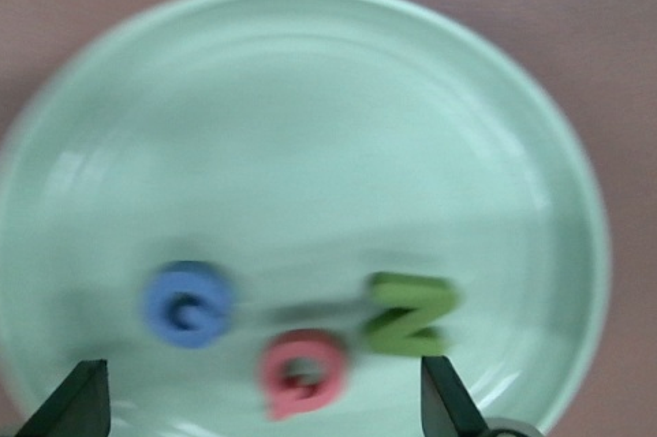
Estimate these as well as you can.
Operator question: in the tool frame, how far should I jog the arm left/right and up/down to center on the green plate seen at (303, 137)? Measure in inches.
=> 0.5 in to the right and 2.8 in up
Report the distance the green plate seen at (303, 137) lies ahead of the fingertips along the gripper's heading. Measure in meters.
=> 0.021 m
